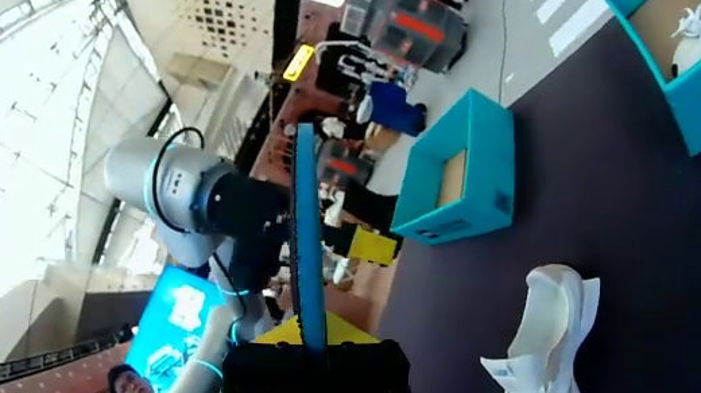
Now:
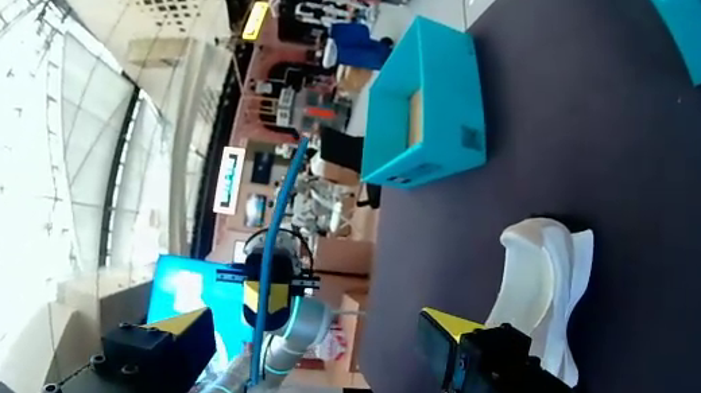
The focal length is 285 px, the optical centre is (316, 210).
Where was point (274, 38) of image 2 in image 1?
[311, 84]
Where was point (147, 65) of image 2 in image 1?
[185, 81]
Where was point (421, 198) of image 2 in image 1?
[442, 254]
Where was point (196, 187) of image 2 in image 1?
hidden
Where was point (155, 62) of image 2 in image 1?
[193, 81]
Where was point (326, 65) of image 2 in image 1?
[359, 120]
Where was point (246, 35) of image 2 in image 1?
[286, 75]
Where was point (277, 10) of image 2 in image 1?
[320, 57]
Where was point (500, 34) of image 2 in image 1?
[538, 112]
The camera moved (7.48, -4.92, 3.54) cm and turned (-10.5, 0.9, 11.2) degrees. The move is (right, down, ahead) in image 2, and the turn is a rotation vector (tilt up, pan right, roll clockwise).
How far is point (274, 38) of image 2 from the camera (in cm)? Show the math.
In image 1: (311, 84)
Lens distortion: too large to triangulate
Estimated depth ~ 615.9 cm
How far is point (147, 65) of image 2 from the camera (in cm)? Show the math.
In image 1: (185, 81)
Lens distortion: too large to triangulate
Estimated depth ~ 504.9 cm
